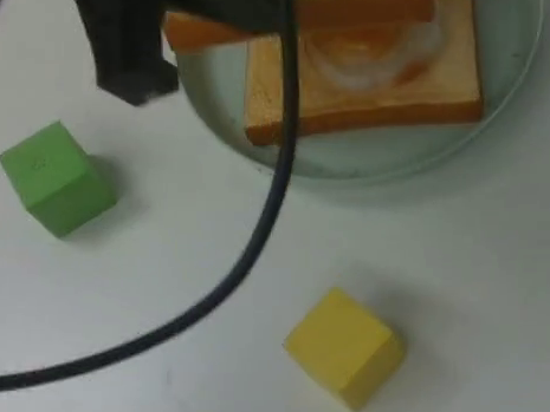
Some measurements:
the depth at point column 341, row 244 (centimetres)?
Estimated at 50.9 cm.

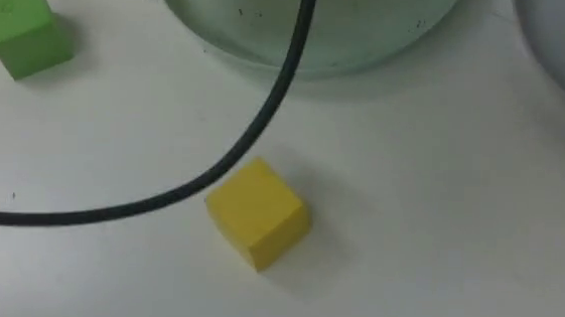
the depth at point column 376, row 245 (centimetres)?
Estimated at 45.4 cm.

